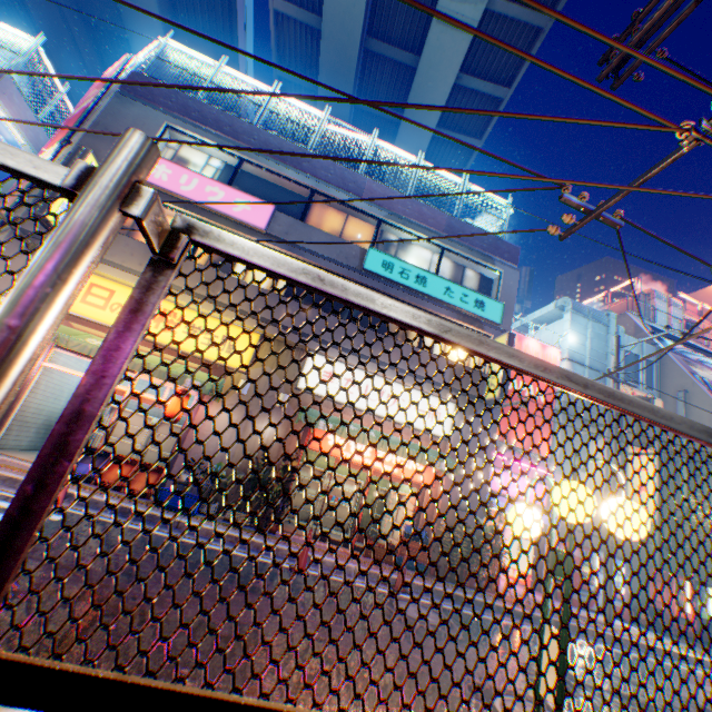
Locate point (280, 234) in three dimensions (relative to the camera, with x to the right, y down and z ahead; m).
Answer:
(-2.62, -4.25, 12.41)

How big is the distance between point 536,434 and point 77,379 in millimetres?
17328

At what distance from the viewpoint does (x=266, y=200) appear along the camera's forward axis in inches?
526

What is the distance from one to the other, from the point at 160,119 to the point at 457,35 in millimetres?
14852

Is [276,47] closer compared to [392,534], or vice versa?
[392,534]

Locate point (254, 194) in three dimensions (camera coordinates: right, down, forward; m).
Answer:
(-3.80, -6.05, 13.30)

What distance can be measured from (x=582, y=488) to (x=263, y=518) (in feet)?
29.0

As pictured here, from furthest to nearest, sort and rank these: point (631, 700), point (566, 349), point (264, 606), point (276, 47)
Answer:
point (276, 47) > point (566, 349) > point (631, 700) > point (264, 606)

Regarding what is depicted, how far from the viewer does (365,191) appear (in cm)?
1381

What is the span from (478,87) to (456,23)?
22969 mm

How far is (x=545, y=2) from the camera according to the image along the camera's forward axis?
16.9 m

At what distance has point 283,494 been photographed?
96 centimetres

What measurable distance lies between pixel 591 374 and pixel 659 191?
14.9m

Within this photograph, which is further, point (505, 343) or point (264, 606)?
point (505, 343)

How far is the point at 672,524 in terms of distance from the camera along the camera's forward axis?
1645 centimetres

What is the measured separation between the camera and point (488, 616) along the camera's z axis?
8.42 meters

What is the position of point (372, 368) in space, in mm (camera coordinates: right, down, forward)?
(542, 430, 11953)

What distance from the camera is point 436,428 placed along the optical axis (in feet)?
39.8

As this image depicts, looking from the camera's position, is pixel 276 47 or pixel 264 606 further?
pixel 276 47

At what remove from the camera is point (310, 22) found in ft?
65.1

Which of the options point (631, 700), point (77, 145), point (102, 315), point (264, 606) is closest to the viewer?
point (264, 606)

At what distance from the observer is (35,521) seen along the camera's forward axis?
31.0 inches

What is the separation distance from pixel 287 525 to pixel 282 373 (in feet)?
16.0
